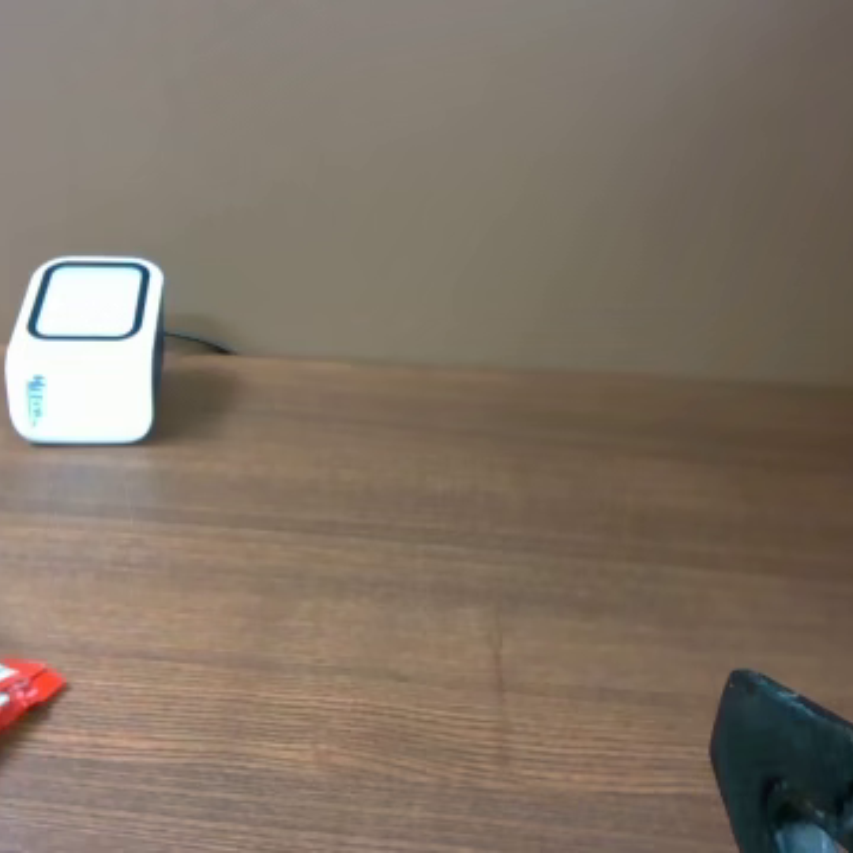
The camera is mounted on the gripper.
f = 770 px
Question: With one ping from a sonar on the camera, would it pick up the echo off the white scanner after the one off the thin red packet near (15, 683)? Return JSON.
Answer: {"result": "yes"}

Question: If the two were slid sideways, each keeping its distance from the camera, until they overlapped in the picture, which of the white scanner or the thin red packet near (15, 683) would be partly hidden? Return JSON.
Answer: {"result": "the white scanner"}

